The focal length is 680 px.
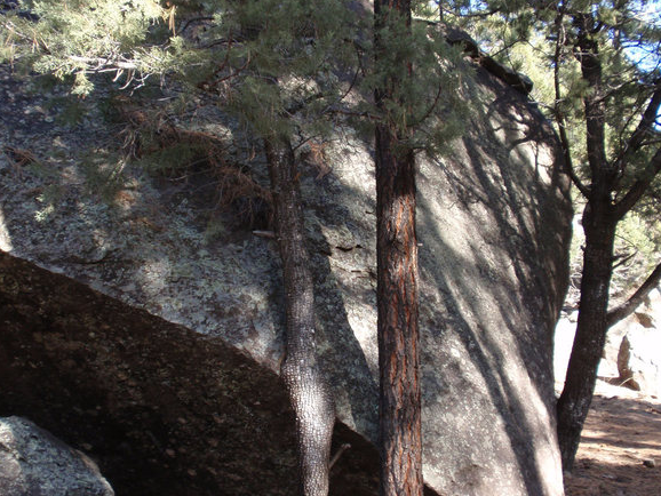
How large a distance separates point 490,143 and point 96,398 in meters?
5.22

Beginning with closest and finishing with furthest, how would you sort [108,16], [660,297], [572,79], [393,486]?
[108,16] < [393,486] < [572,79] < [660,297]

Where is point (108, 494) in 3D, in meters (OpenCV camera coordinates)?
(-1.52, 1.68, 4.64)

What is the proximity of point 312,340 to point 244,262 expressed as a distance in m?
0.85

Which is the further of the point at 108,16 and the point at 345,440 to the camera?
the point at 345,440

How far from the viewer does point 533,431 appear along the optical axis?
589 centimetres

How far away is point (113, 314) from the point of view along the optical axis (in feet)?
15.6

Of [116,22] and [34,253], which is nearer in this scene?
[116,22]

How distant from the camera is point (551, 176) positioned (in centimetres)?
865

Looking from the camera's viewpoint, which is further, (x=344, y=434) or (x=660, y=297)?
(x=660, y=297)

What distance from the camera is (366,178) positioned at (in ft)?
20.2

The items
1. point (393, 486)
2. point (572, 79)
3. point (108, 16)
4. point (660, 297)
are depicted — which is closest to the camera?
point (108, 16)

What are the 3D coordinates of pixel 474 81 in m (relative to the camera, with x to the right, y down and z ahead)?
(1.70, -1.97, 8.02)

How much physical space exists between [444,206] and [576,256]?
1000 cm

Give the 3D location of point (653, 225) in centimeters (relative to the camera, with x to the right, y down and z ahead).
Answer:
(409, -28, 847)

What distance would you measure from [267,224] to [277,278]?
55 cm

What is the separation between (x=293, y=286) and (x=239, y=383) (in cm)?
79

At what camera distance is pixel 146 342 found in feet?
15.8

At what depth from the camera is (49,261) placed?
4.69m

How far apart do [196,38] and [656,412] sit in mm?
9663

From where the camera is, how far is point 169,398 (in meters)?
4.98

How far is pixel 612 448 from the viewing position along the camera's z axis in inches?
353

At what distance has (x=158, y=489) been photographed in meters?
5.44
